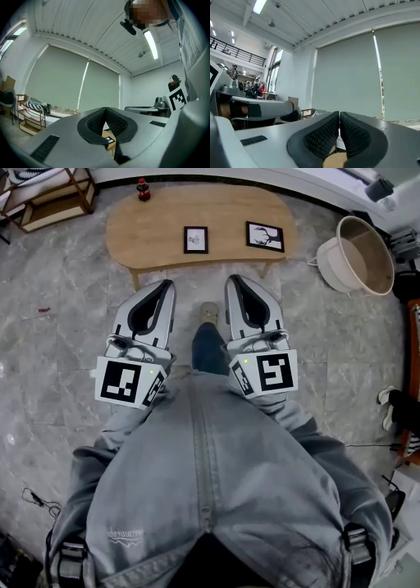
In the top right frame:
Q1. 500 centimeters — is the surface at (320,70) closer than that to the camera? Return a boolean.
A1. true

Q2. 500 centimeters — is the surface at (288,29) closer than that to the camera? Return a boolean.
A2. true

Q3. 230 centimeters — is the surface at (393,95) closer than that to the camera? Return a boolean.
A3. true

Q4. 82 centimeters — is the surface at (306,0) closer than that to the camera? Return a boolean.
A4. false

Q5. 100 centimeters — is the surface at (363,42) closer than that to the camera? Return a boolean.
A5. false

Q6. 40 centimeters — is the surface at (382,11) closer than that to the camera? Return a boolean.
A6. false

